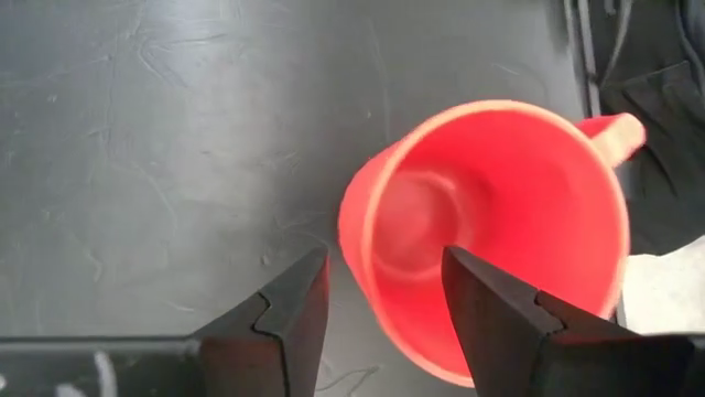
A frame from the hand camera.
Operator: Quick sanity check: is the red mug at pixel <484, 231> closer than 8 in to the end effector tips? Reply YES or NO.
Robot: YES
